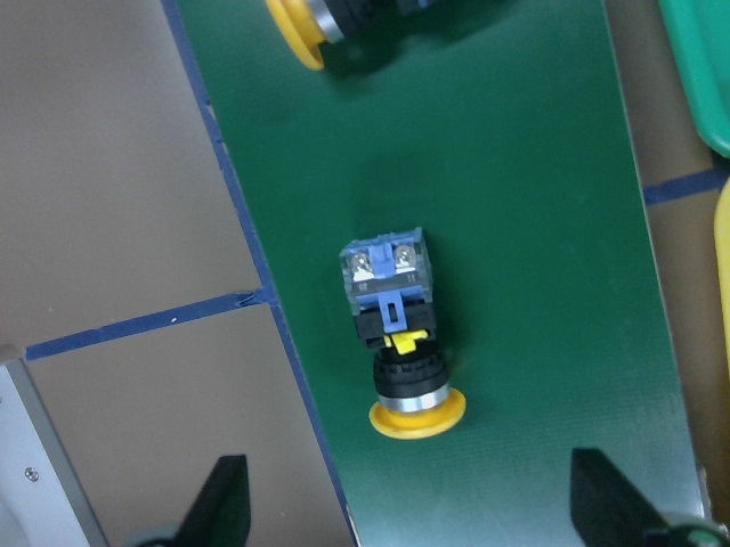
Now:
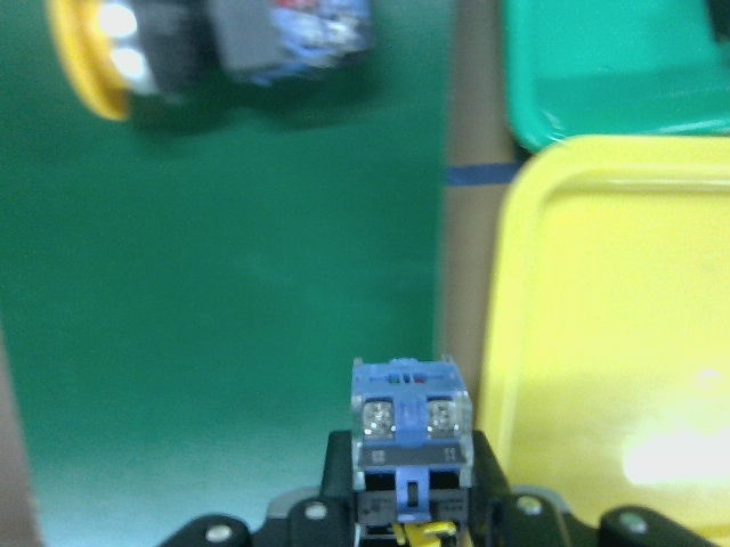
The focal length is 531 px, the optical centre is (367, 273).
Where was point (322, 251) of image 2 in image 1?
[542, 299]
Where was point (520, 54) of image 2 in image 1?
[697, 72]
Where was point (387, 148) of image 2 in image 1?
[584, 202]
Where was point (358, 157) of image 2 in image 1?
[560, 215]
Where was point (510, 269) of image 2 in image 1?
out of view
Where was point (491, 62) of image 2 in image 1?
[667, 81]
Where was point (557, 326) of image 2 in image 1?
out of view
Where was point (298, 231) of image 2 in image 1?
[519, 287]
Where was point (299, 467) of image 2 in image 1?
[556, 486]
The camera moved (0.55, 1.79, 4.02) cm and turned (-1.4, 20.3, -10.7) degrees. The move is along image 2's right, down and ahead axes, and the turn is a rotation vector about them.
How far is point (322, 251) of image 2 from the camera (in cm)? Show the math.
Match in image 1: (542, 299)
Lens distortion: small
Without the rotation = (542, 299) rotated by (1.4, -20.3, 10.7) degrees = (343, 298)
Parallax in y = 298 - 251 = 47 px
Pixels from centre = 298 - 273 = 25 px
Depth = (focal length · move down - pixels from centre · move ahead) / parallax = (531 · 1.79 - 25 · 4.02) / 47 = (950.49 - 100.5) / 47 = 849.99 / 47 = 18.1 cm
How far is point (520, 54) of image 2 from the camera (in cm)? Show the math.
Match in image 1: (697, 72)
Lens distortion: small
Without the rotation = (697, 72) rotated by (1.4, -20.3, 10.7) degrees = (505, 127)
Parallax in y = 127 - 54 = 73 px
Pixels from centre = 127 - 273 = -146 px
Depth = (focal length · move down - pixels from centre · move ahead) / parallax = (531 · 1.79 - (-146) · 4.02) / 73 = (950.49 - (-586.92)) / 73 = 1537.41 / 73 = 21.1 cm
